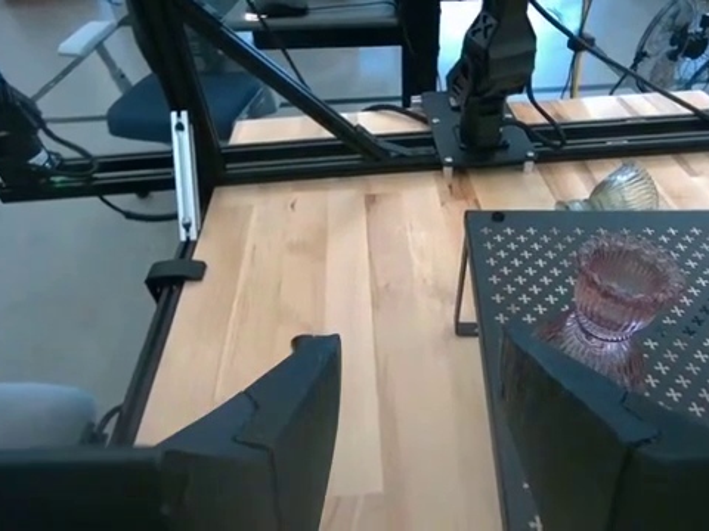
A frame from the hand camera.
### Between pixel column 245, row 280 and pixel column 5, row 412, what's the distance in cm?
44.3 centimeters.

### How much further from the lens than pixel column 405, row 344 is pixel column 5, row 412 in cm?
24.4 centimeters.

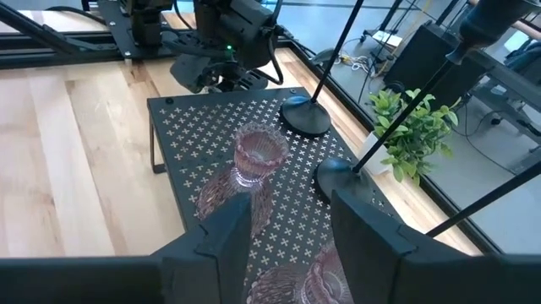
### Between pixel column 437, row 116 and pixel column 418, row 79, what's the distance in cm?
217.2 centimeters.

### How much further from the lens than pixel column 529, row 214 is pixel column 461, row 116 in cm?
64.1 centimeters.

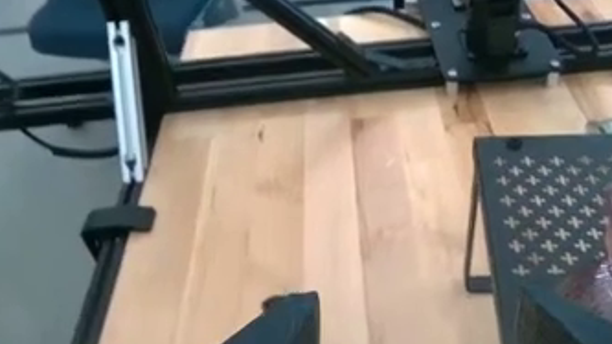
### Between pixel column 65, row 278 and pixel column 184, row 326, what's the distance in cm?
139.9 centimeters.

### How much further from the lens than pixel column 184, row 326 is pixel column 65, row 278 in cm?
126.4 centimeters.

